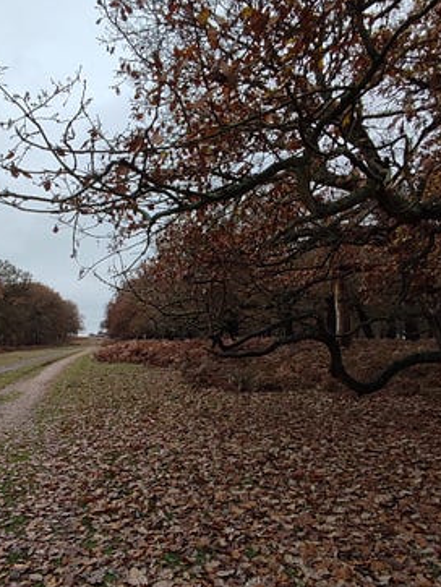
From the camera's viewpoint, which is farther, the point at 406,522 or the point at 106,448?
the point at 106,448

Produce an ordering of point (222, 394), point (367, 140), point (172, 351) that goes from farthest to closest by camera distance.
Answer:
point (172, 351) > point (222, 394) > point (367, 140)

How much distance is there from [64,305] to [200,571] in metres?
71.4

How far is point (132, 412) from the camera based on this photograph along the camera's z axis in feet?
35.8

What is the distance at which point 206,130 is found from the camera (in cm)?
445

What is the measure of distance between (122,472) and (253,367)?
8.20 meters

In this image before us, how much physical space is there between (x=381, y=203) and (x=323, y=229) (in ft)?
3.21

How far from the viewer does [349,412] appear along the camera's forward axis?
9.42m

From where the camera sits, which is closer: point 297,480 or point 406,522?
point 406,522

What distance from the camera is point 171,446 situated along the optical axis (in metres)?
7.90

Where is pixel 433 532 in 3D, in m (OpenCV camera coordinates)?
(2.07, 2.35, 4.52)

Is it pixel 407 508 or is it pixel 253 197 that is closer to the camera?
pixel 407 508

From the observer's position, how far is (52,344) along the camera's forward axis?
220ft

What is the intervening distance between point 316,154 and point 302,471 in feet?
14.5

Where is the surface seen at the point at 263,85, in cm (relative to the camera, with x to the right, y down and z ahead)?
(35, -179, 385)

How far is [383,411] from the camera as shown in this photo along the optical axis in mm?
9369

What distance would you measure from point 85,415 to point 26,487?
4.65 m

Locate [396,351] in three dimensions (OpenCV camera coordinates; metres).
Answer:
(5.31, 1.77, 14.05)

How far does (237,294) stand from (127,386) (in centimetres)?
729

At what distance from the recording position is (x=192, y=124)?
4.64 m

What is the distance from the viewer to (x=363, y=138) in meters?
5.37

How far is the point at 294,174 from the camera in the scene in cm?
549

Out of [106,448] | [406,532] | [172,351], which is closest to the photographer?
[406,532]
